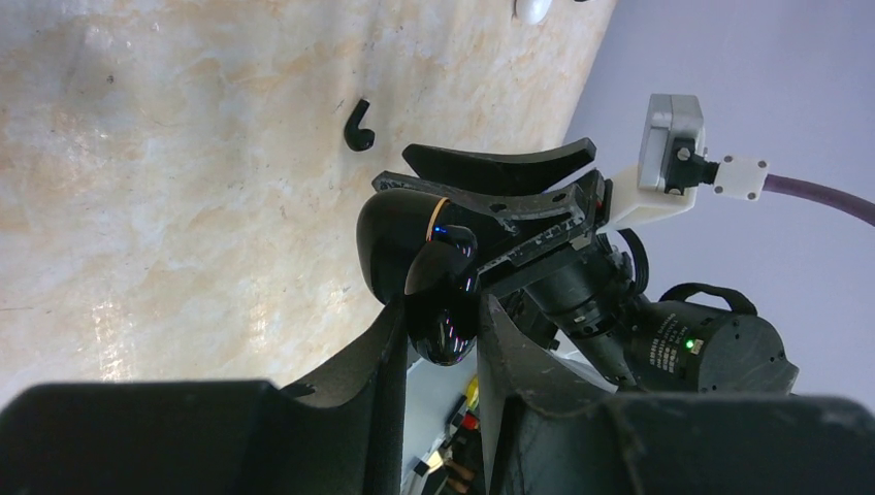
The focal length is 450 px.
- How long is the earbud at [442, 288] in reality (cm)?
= 4.2
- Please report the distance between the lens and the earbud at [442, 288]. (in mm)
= 127
